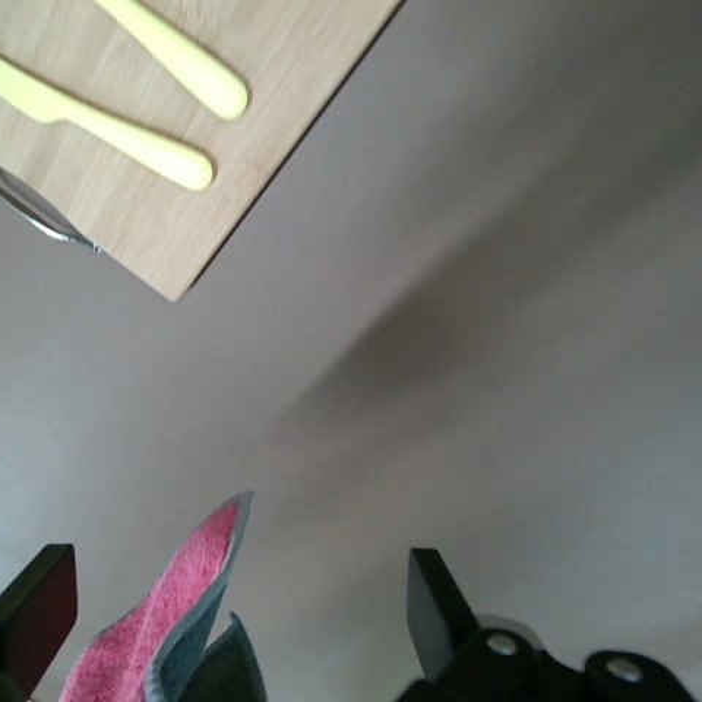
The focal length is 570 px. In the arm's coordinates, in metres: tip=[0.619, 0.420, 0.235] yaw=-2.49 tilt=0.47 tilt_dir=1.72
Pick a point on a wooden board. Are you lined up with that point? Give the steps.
Wooden board: pixel (291, 50)
Where the gripper would land: (350, 267)
Gap right in the image ~ -0.034 m
Gap up in the image ~ 0.123 m
Image right, in the arm's axes = (cos(yaw), sin(yaw)) = (cos(-2.49), sin(-2.49)) = (-0.795, -0.606)
Image up, in the arm's axes = (-sin(yaw), cos(yaw)) = (0.606, -0.795)
Move = gap right * image right + gap up * image up = -0.034 * (-0.795, -0.606) + 0.123 * (0.606, -0.795) = (0.102, -0.077) m
Goal = tip + move = (0.619, 0.420) + (0.102, -0.077) = (0.721, 0.343) m
Distance to move = sqrt(0.102**2 + (-0.077)**2) = 0.128 m
Lined up (within 0.02 m)? 0.128 >= 0.02, so no
